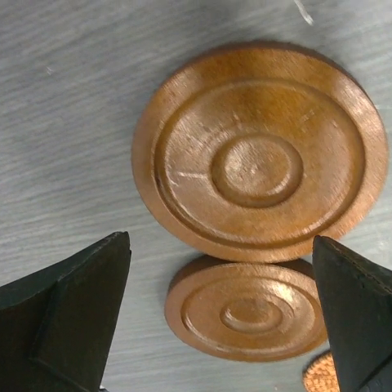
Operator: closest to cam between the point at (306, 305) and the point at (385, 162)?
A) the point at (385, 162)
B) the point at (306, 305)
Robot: A
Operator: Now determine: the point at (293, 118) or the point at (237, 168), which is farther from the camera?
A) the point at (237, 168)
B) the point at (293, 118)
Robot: A
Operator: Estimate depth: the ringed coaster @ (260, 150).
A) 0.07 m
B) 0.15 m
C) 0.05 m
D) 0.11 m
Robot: B
